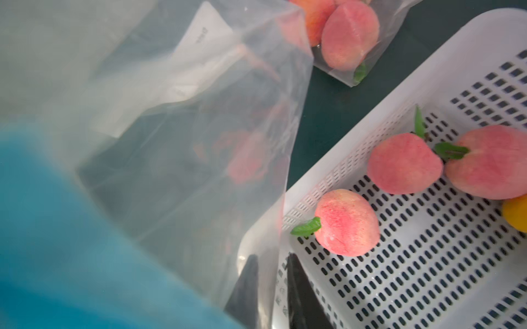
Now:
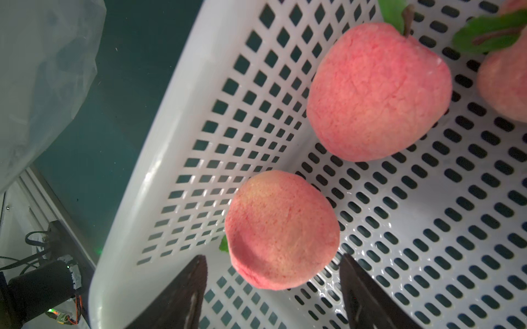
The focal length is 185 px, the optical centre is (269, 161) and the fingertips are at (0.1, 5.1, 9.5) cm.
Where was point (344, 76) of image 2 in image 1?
[402, 154]
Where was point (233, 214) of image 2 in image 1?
[334, 207]
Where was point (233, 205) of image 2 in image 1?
[331, 202]
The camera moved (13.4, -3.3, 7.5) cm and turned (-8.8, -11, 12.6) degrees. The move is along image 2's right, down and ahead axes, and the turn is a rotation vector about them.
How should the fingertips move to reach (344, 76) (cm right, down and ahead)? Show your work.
Match in image 1: (402, 154)
Lens distortion: small
Corrected for the turn = (402, 154) rotated by (8.8, 11, -12.6) degrees = (462, 81)
Shift in x = 462 - 344 = 118 px
Pixels from centre = 462 - 269 = 193 px
Depth = (focal length * move right - pixels from centre * move ahead) / shift = (185 * 13.4 - 193 * 7.5) / 118 = (2479 - 1447.5) / 118 = 1031.5 / 118 = 8.7 cm
Right of the camera: about 3.5 cm
Down from the camera: about -3.7 cm
Offset = (right, down, depth) - fingertips = (3.5, -3.7, 8.7) - (0.1, 5.1, 9.5) = (3.4, -8.8, -0.8) cm
Between the fingers? no
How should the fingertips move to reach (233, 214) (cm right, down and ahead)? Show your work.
Match in image 1: (334, 207)
Lens distortion: small
Corrected for the turn = (334, 207) rotated by (8.8, 11, -12.6) degrees = (381, 160)
Shift in x = 381 - 233 = 148 px
Pixels from centre = 381 - 269 = 112 px
Depth = (focal length * move right - pixels from centre * move ahead) / shift = (185 * 13.4 - 112 * 7.5) / 148 = (2479 - 840) / 148 = 1639 / 148 = 11.1 cm
Right of the camera: about -2.2 cm
Down from the camera: about 3.0 cm
Offset = (right, down, depth) - fingertips = (-2.2, 3.0, 11.1) - (0.1, 5.1, 9.5) = (-2.3, -2.1, 1.6) cm
Between the fingers? no
